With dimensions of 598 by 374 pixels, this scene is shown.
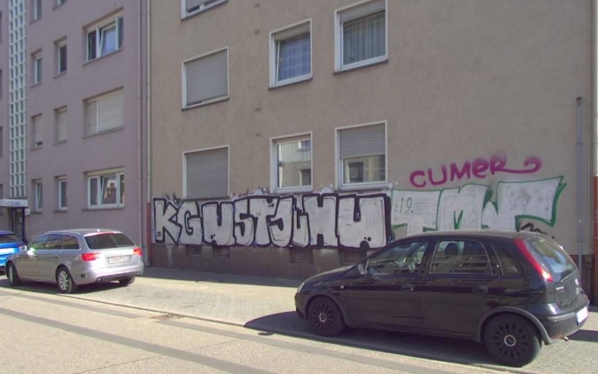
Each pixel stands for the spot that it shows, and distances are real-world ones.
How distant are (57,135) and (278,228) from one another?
13.0 meters

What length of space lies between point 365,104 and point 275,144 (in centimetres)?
288

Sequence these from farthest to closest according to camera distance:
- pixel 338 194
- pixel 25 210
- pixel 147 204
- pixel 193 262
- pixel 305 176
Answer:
pixel 25 210, pixel 147 204, pixel 193 262, pixel 305 176, pixel 338 194

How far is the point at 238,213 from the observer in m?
14.6

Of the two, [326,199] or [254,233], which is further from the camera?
[254,233]

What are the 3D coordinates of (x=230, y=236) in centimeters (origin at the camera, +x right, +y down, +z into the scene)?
(-196, 135, 1482)

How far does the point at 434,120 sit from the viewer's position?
11.1 meters

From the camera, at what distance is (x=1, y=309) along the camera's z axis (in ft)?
32.9

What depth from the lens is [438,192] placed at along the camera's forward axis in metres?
11.0

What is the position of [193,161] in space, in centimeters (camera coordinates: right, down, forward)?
(-325, -74, 1611)

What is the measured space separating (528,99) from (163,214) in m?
11.4

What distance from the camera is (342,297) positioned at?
698 cm

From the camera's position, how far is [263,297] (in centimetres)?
1088

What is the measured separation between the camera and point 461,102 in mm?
10768

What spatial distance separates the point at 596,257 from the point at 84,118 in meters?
17.9

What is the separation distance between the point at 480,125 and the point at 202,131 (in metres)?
8.28

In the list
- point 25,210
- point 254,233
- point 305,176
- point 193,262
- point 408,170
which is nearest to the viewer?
point 408,170

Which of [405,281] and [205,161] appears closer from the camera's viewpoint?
[405,281]

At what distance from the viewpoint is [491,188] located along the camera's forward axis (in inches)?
405

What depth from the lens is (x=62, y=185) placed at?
72.1 ft

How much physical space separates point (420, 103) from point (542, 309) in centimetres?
652

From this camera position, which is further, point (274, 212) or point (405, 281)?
point (274, 212)

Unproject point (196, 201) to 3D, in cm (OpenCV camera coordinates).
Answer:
(-311, 41, 1587)
